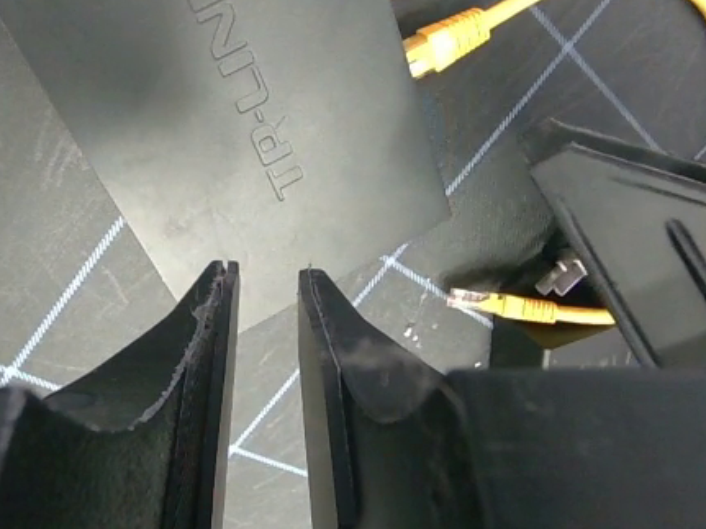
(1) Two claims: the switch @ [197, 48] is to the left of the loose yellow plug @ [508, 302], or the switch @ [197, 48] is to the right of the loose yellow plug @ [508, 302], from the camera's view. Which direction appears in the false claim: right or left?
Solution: right
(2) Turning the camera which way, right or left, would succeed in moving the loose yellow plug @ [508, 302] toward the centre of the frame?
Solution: right
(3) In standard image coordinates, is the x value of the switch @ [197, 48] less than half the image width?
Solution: yes
